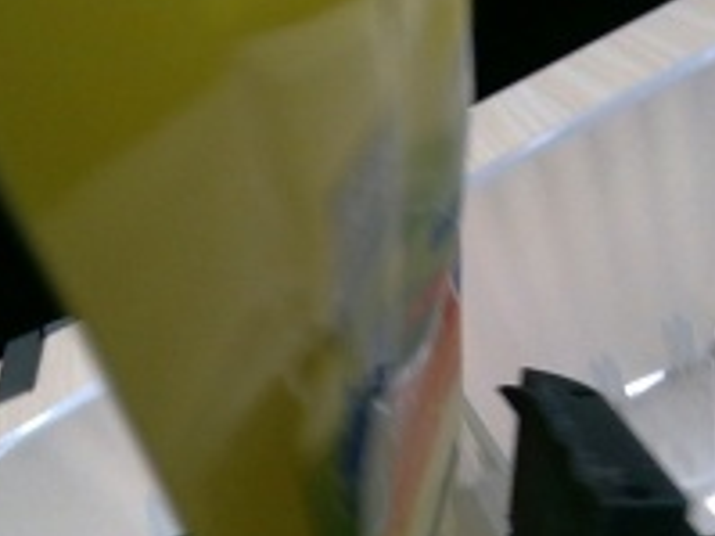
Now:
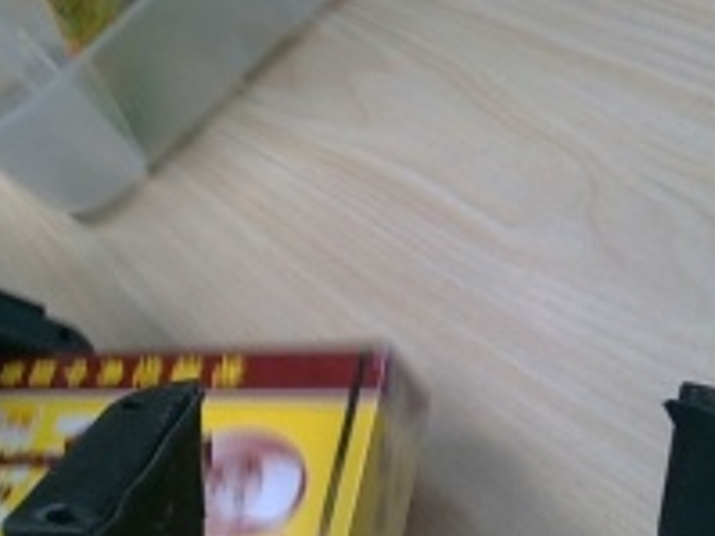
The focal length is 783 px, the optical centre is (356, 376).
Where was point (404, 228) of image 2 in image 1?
out of view
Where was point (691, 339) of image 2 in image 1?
out of view
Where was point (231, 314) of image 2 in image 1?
out of view
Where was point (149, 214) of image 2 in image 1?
out of view
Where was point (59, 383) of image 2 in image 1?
out of view
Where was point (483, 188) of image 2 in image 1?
out of view
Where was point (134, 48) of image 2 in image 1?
out of view
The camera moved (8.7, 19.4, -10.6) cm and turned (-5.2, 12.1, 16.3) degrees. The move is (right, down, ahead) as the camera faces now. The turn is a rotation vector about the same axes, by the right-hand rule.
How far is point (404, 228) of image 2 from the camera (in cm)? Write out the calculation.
Match in image 1: out of view, so can't triangulate
Depth by eye ≈ 22.1 cm
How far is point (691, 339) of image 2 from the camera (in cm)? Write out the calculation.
Match in image 1: out of view, so can't triangulate
Depth by eye ≈ 17.3 cm
